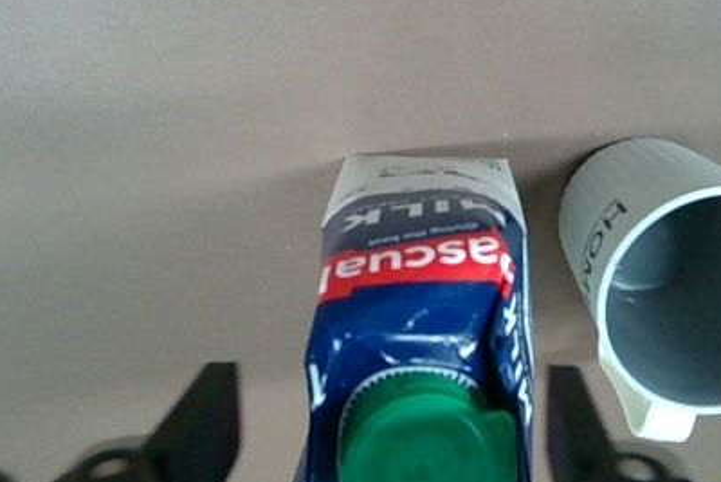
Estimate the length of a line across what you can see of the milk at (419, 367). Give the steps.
Real size ~ 4.9 cm
Edges: (305, 367), (532, 367)
Size in pixels = 532 - 305 = 227 px
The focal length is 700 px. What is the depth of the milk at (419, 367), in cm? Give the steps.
Distance from the camera = focal length * real size / size in pixels = 700 * 4.9 / 227 = 15.1 cm
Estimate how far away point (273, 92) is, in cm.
31.6
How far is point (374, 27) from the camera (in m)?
0.309
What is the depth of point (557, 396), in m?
0.143
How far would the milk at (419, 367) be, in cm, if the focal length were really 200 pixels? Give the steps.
Distance from the camera = focal length * real size / size in pixels = 200 * 4.9 / 227 = 4.3 cm
